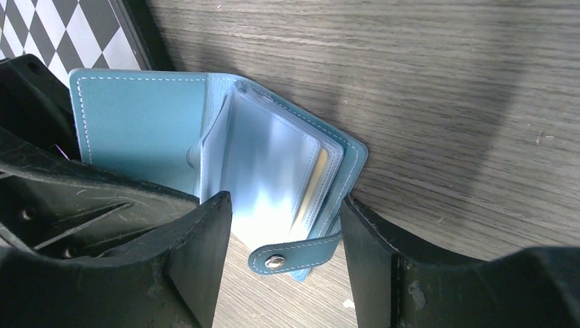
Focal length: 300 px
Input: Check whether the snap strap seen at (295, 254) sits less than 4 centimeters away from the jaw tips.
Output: yes
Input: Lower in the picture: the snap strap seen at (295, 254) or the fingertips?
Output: the snap strap seen at (295, 254)
